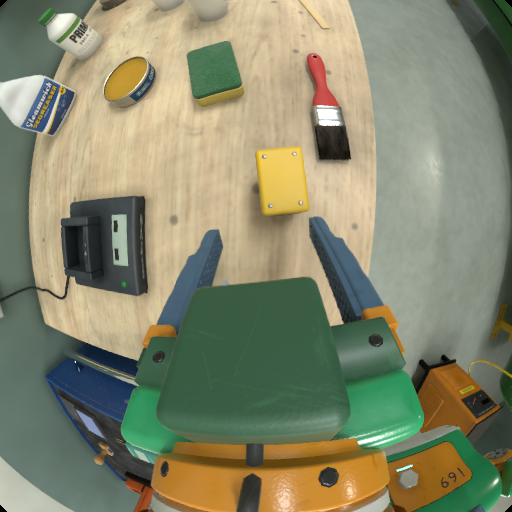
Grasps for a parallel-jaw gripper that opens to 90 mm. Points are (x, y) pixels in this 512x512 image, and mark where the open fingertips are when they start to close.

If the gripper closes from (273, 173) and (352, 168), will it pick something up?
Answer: No

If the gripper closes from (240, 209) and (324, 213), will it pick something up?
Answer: Yes

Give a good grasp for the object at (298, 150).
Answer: [[248, 189], [312, 182]]

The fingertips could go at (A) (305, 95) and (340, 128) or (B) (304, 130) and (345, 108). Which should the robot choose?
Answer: B

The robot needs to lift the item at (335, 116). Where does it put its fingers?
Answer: [[302, 101], [343, 102]]

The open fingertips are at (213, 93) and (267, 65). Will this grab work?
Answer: No

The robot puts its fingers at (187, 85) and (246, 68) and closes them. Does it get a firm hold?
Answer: Yes

